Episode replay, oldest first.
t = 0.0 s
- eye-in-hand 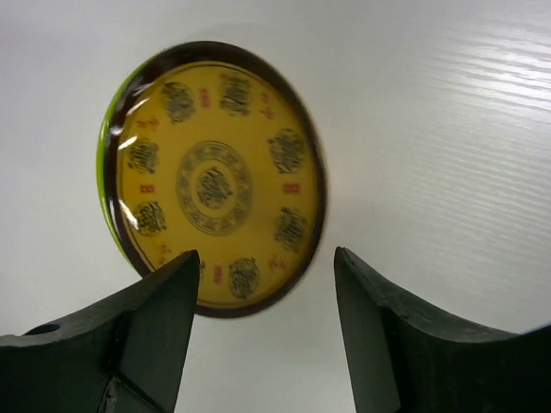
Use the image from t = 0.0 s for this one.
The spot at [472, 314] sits 0.195 m from the camera.
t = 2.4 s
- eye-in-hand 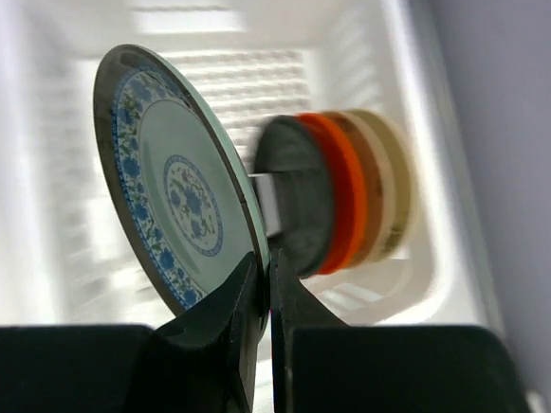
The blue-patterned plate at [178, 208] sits 0.204 m from the camera.
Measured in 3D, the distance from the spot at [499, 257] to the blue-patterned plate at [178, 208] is 0.494 m.
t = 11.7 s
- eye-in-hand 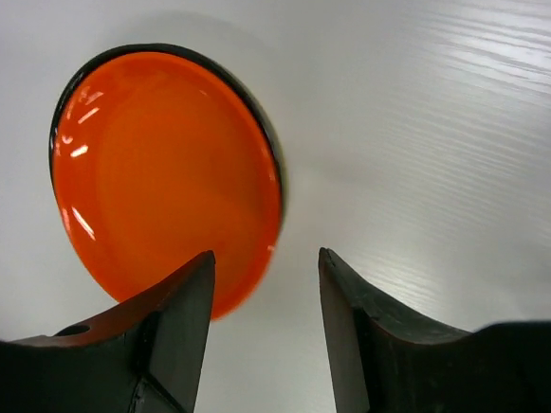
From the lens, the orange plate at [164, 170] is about 0.239 m away.
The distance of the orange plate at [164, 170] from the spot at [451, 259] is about 0.182 m.
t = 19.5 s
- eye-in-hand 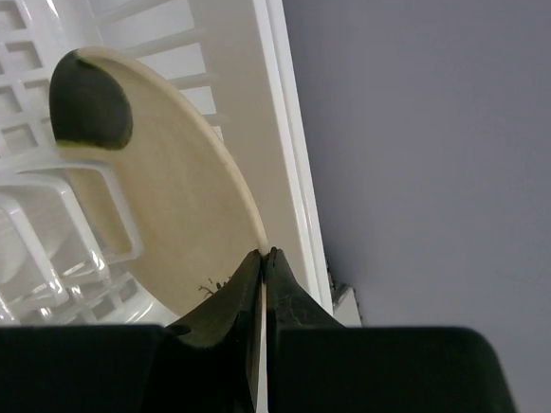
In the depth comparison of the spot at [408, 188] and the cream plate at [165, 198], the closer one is the cream plate at [165, 198].
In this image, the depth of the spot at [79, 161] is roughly 0.204 m.
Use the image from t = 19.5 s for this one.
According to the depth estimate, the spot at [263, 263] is 0.133 m from the camera.
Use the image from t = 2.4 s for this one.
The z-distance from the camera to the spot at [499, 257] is 0.523 m.
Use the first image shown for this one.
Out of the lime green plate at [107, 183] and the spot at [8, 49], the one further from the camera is the spot at [8, 49].
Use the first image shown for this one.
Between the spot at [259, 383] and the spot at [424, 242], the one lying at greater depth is the spot at [259, 383].
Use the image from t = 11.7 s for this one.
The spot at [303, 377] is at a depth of 0.258 m.
